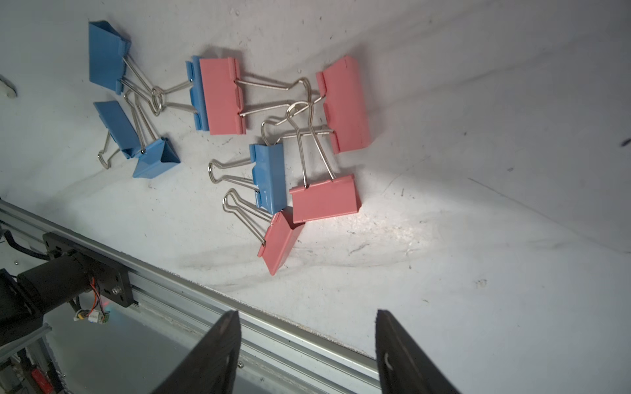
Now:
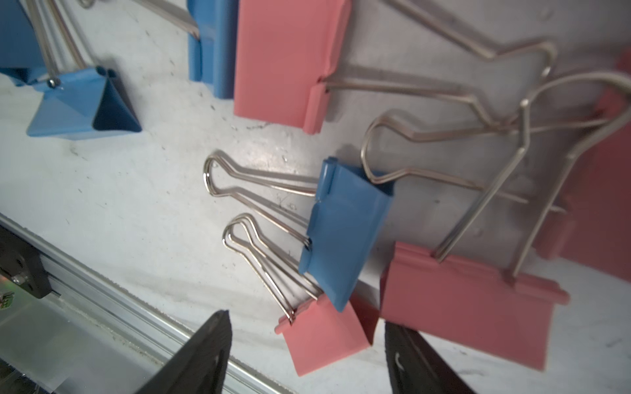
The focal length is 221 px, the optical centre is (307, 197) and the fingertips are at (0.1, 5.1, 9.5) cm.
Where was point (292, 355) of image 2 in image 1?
[268, 266]
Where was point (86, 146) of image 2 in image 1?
[156, 181]
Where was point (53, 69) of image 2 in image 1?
[143, 146]
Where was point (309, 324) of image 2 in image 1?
[271, 241]
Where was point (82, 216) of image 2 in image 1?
[154, 227]
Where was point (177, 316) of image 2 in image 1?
[209, 283]
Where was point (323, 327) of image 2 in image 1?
[277, 238]
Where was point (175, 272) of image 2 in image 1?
[204, 245]
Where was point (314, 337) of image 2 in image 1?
[275, 248]
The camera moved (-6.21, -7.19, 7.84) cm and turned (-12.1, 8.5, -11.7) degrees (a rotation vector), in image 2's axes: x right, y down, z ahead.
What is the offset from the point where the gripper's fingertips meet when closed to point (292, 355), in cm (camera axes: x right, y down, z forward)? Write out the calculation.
In image 1: (268, 266)
Lens distortion: small
Corrected for the turn = (268, 266) rotated by (12.1, -8.5, 11.7) degrees = (227, 207)
Disparity in y = 207 - 355 = -148 px
Pixels from centre = 207 - 197 = 10 px
Depth = (focal length * move down - pixels from centre * move ahead) / disparity = (221 * (-7.19) - 10 * 7.84) / (-148) = (-1588.99 - 78.4) / (-148) = -1667.39 / (-148) = 11.3 cm
Right of the camera ≈ -0.8 cm
Down from the camera ≈ 7.5 cm
From the fingertips = (right, down, depth) - fingertips = (-0.8, 7.5, 11.3) - (0.1, 5.1, 9.5) = (-0.9, 2.4, 1.8) cm
Would the fingertips close on that exact spot? no
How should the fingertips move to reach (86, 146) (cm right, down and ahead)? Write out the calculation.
In image 1: (156, 181)
Lens distortion: small
Corrected for the turn = (156, 181) rotated by (12.1, -8.5, 11.7) degrees = (104, 87)
Disparity in y = 87 - 146 = -59 px
Pixels from centre = 87 - 197 = -110 px
Depth = (focal length * move down - pixels from centre * move ahead) / disparity = (221 * (-7.19) - (-110) * 7.84) / (-59) = (-1588.99 - (-862.4)) / (-59) = -726.59 / (-59) = 12.3 cm
Right of the camera ≈ -12.3 cm
Down from the camera ≈ -2.6 cm
From the fingertips = (right, down, depth) - fingertips = (-12.3, -2.6, 12.3) - (0.1, 5.1, 9.5) = (-12.4, -7.7, 2.8) cm
Would the fingertips close on that exact spot? no
